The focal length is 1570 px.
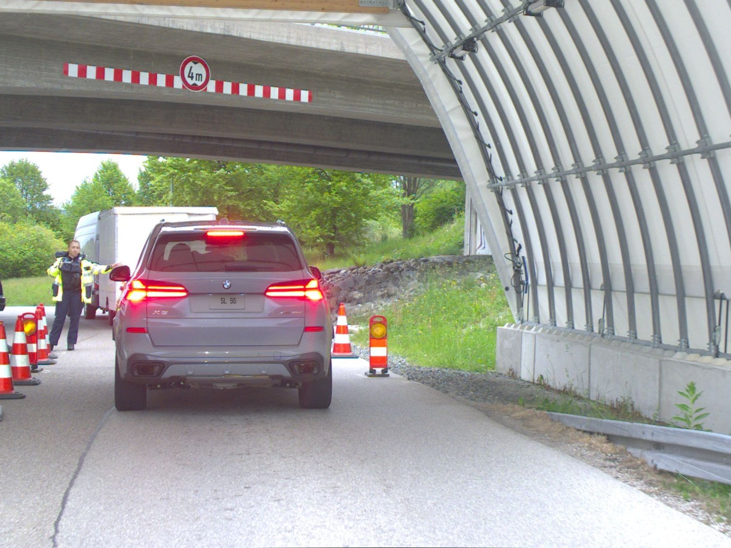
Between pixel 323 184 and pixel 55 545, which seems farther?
pixel 323 184

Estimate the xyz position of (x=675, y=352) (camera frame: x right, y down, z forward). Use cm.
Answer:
(292, 74, 1476)

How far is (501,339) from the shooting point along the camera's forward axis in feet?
76.0

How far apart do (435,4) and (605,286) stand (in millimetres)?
4203

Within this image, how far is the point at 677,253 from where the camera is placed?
1489 cm

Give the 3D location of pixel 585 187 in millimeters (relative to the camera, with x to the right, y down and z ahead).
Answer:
(2408, -942, 17159)

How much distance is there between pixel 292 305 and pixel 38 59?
18.6 metres

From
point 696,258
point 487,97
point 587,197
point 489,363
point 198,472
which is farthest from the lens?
point 489,363

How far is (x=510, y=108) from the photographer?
18.6 metres

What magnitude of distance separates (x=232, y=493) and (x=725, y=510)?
2982mm

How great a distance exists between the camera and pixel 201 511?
29.6 feet

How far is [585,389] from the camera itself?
16916 mm

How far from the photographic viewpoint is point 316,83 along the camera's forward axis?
34312mm

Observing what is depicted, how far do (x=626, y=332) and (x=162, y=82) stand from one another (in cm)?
1760

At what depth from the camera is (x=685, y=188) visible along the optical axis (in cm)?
1428

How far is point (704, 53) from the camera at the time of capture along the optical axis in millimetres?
12768

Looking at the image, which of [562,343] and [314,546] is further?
[562,343]

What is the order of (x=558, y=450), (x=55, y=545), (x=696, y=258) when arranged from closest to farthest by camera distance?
(x=55, y=545)
(x=558, y=450)
(x=696, y=258)

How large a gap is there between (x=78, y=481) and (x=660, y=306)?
7.61 m

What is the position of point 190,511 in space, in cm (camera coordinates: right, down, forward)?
(-100, 135, 897)

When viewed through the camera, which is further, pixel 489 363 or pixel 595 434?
pixel 489 363

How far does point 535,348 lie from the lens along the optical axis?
18.9 m

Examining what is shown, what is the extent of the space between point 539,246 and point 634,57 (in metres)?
5.54
